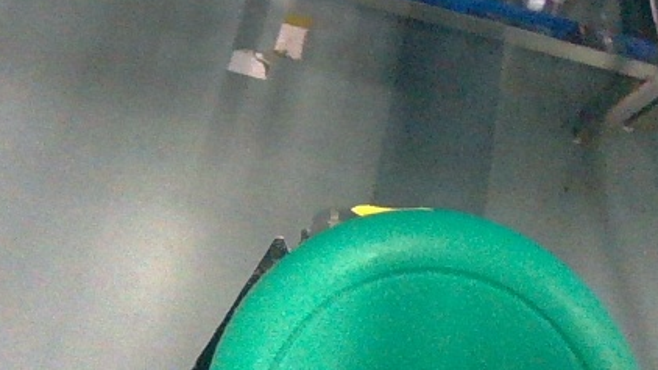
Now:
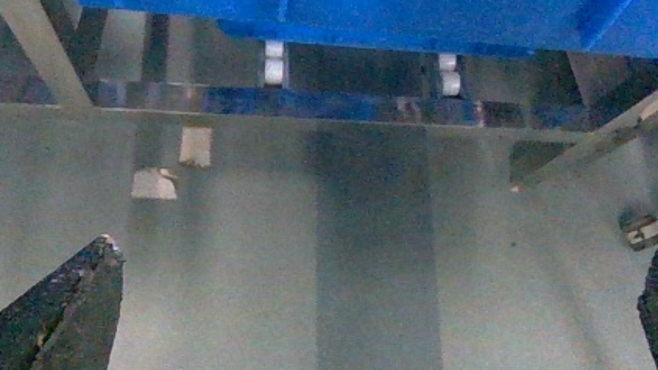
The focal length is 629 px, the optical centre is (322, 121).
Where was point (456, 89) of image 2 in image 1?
[540, 6]
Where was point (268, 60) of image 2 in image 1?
out of view
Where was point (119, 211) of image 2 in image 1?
[214, 79]
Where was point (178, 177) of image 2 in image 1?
[270, 62]
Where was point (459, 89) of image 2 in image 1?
[543, 6]
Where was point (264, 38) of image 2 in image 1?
out of view
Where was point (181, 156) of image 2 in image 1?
[276, 46]
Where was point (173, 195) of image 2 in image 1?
[263, 76]
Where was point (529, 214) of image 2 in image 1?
[587, 166]
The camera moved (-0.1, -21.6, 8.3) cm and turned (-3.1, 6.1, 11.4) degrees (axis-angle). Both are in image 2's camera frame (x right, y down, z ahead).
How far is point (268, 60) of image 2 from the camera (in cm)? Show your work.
Same point in image 1: out of view, so can't triangulate
Depth by eye: about 77.5 cm
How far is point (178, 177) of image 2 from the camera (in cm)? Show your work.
Same point in image 1: (270, 62)
Lens distortion: small
Without the rotation = (270, 62) rotated by (3.1, -6.1, -11.4) degrees = (187, 45)
Parallax in y = 45 - 177 = -132 px
Pixels from centre = 45 - 121 = -76 px
Depth = (focal length * move down - pixels from centre * move ahead) / parallax = (629 * (-21.6) - (-76) * 8.3) / (-132) = (-13586.4 - (-630.8)) / (-132) = -12955.6 / (-132) = 98.1 cm
